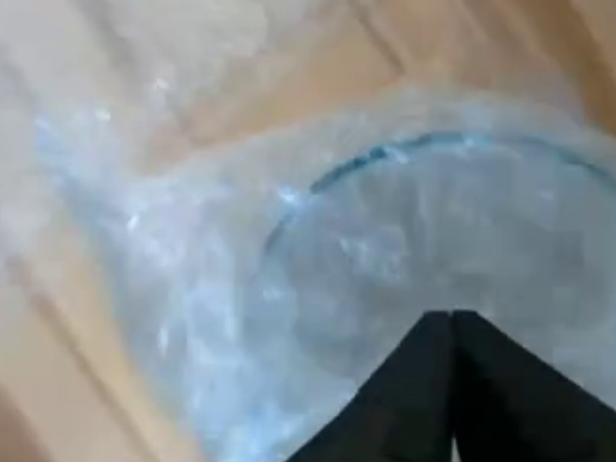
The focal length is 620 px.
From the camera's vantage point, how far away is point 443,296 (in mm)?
213

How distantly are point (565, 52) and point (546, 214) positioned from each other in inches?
2.07

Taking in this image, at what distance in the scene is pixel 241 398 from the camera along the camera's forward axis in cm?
24.3

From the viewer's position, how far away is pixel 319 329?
22.9cm

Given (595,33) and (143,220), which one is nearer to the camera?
(595,33)

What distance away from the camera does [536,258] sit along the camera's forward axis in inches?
7.94

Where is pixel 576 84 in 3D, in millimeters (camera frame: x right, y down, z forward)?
(86, -47, 189)

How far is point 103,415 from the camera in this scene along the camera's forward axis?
26.2cm

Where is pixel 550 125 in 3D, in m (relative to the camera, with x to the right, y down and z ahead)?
(0.079, -0.035, 0.194)

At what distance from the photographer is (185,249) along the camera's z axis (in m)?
0.239

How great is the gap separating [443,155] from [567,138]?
0.041 metres

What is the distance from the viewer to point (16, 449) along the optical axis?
0.277 meters

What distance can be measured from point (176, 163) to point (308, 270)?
0.062m

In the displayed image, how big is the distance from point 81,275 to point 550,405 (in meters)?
0.219

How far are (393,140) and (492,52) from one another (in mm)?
43

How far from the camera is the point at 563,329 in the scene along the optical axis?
0.202 m

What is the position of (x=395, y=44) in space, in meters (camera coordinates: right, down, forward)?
(0.030, -0.062, 0.205)

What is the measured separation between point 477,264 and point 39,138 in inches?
6.69

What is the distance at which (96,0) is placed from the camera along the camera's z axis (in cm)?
23.3

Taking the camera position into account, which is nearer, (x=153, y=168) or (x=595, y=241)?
(x=595, y=241)
